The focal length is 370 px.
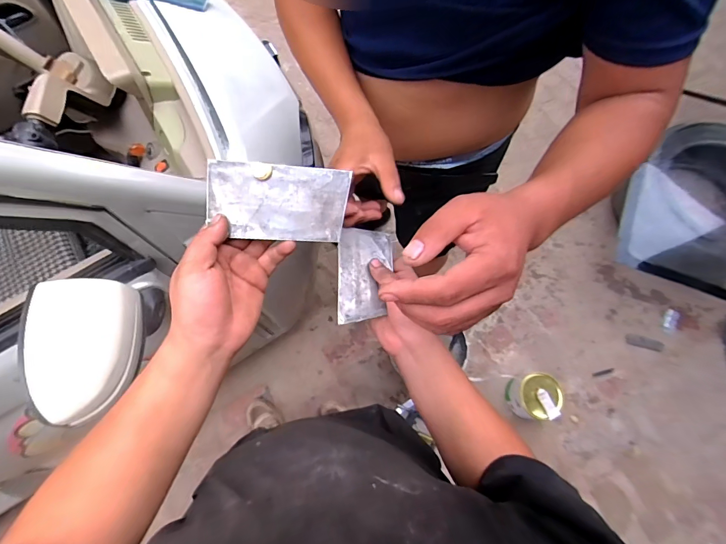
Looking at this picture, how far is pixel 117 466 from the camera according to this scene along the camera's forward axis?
31.6 cm

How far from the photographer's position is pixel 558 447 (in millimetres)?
1396

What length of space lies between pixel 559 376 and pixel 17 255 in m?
1.803

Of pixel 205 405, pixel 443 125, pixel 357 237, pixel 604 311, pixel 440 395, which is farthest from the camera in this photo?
pixel 604 311

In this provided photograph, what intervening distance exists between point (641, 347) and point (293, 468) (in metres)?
1.603

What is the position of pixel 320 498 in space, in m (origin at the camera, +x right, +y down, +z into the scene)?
(-0.034, 0.184, 0.304)

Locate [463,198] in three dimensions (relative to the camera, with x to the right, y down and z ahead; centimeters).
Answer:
(7.7, -5.7, 29.0)

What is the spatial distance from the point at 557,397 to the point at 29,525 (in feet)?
4.529

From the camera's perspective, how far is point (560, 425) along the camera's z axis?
141.1 centimetres

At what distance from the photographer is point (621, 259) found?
1.350 metres

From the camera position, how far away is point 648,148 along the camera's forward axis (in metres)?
0.402

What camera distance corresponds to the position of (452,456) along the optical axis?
1.449 feet

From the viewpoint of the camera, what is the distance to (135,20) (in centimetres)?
74.1

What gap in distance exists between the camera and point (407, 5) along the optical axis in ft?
1.462

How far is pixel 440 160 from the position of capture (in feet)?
2.135

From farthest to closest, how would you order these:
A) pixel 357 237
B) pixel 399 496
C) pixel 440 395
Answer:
1. pixel 357 237
2. pixel 440 395
3. pixel 399 496

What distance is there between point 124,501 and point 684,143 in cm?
186.6

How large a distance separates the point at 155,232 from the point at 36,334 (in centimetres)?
18.8

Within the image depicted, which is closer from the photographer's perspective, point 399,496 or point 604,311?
point 399,496

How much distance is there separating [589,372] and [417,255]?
4.755ft

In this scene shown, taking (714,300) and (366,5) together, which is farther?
(714,300)

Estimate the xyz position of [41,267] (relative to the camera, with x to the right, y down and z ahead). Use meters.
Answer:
(-0.850, -0.011, 0.991)
